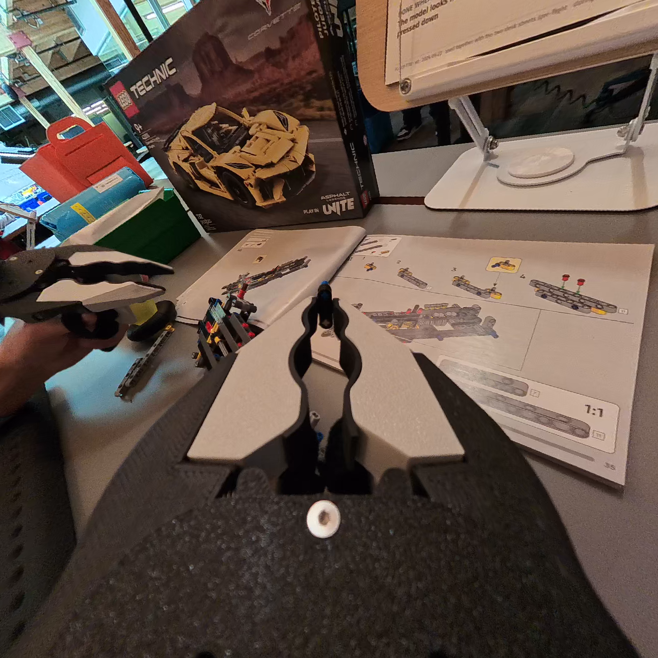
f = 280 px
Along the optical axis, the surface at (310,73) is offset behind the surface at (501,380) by 108 millimeters.
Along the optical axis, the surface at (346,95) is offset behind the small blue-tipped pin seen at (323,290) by 185 millimeters.
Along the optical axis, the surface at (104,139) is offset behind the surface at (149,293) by 887 millimeters.
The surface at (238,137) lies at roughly 394 millimeters from the camera.
